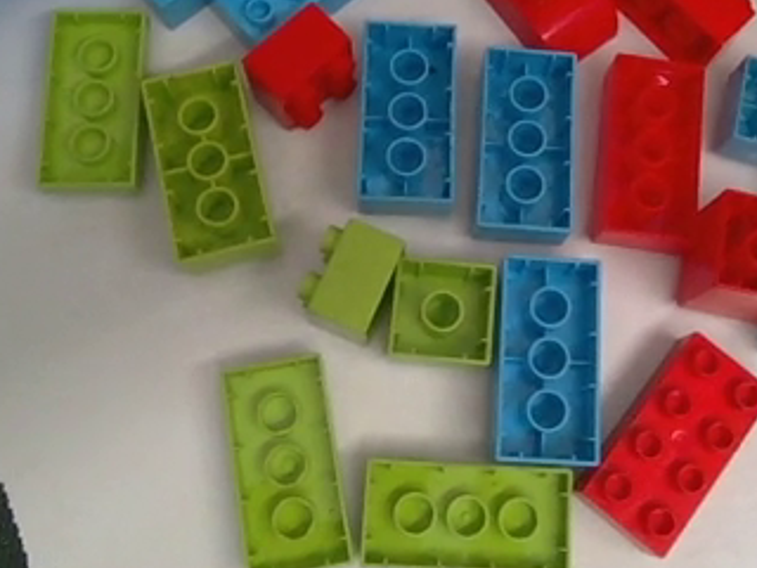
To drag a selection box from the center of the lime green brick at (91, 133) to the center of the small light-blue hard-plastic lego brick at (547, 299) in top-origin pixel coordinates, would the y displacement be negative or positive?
Positive
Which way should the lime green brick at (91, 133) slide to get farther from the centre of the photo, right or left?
Left
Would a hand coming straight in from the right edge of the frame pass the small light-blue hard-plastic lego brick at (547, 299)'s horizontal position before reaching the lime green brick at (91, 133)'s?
Yes
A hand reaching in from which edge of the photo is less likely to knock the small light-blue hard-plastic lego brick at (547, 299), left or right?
Left
